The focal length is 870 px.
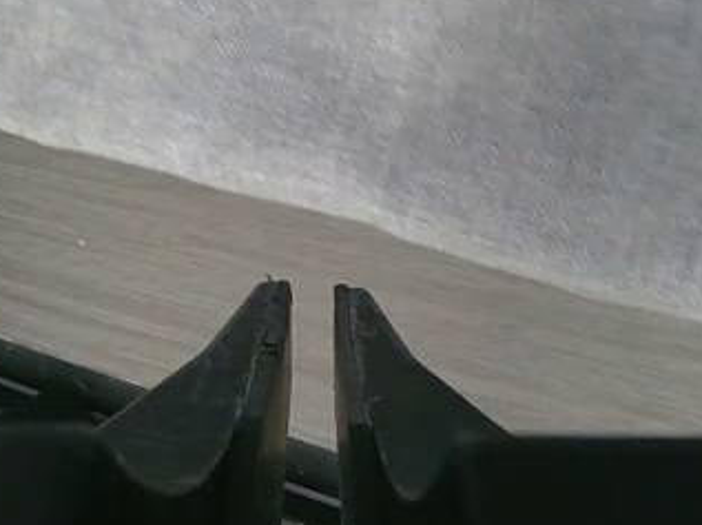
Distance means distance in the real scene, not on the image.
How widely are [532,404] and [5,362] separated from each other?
21.6 cm

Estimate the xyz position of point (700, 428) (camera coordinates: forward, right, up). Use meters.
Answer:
(0.220, 0.087, -0.041)

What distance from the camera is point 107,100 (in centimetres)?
23.9

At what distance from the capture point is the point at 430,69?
0.20 metres

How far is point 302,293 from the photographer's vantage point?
0.25m

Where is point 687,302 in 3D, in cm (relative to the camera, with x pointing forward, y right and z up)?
(20.2, 7.7, -0.9)

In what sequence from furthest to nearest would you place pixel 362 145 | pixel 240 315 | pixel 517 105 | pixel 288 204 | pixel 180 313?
1. pixel 180 313
2. pixel 288 204
3. pixel 362 145
4. pixel 517 105
5. pixel 240 315

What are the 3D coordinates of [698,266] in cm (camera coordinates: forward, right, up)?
(19.6, 7.7, -0.1)

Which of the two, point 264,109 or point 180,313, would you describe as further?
point 180,313

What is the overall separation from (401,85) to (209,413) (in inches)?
5.08

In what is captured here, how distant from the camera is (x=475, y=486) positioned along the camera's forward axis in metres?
0.04

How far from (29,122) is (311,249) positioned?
95 millimetres

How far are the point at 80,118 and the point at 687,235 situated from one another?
0.17m

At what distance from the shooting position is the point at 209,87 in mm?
223

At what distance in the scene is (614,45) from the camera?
0.18 metres

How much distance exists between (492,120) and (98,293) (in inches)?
6.17

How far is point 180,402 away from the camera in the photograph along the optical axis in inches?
3.59

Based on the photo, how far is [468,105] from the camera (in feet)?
0.65

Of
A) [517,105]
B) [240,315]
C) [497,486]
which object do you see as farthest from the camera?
[517,105]

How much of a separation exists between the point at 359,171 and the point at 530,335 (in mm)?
61

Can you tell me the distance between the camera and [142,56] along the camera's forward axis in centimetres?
22.4

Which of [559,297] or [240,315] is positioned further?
[559,297]
